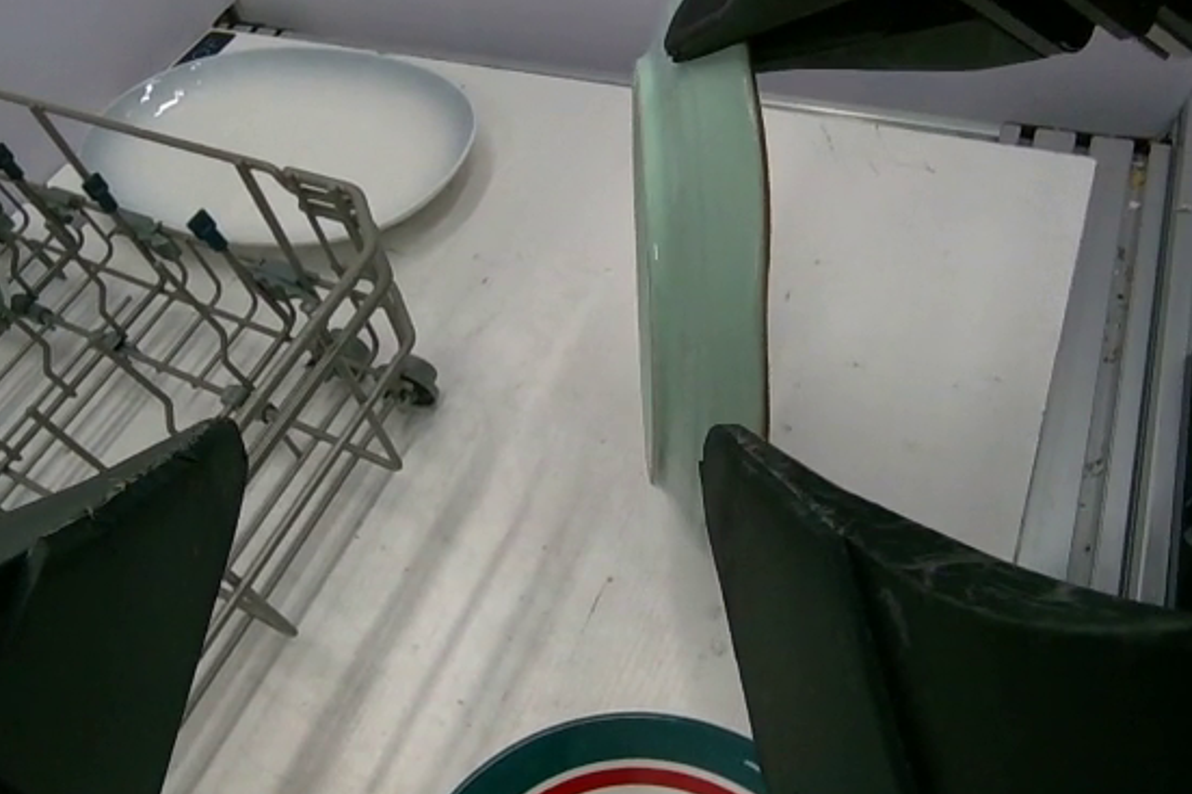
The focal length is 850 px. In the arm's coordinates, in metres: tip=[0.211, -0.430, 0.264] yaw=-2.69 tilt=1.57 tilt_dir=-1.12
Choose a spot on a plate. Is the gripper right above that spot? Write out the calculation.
Plate: pixel (617, 782)
Where the gripper would land: (597, 764)
Offset right in the picture ≈ 0.007 m
Offset up in the picture ≈ -0.006 m
Picture right, in the arm's axes = (cos(yaw), sin(yaw)) = (cos(-2.69), sin(-2.69)) = (-0.900, -0.436)
Picture up, in the arm's axes = (-sin(yaw), cos(yaw)) = (0.436, -0.900)
Move = offset right × picture right + offset up × picture up = 0.007 × (-0.900, -0.436) + (-0.006) × (0.436, -0.900) = (-0.009, 0.002) m
Target = tip + move = (0.211, -0.430) + (-0.009, 0.002) = (0.202, -0.428) m
Distance to move = √((-0.009)² + 0.002²) = 0.009 m
Lined up (within 0.02 m)? 0.009 < 0.02, so yes
